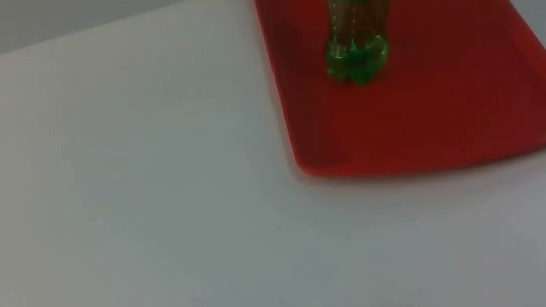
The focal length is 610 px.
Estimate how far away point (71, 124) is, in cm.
63.4
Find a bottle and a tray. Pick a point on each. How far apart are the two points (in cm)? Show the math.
Bottle: at (357, 50), depth ≈ 58.6 cm
Tray: at (458, 100), depth ≈ 58.2 cm
Difference across the image ≈ 10.4 cm
Depth difference = 58.6 − 58.2 = 0.4 cm
Total distance = √(difference across the image² + depth difference²) = √(10.4² + 0.4²) = 10.4 cm
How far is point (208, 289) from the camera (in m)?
0.486
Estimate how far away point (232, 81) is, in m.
0.646
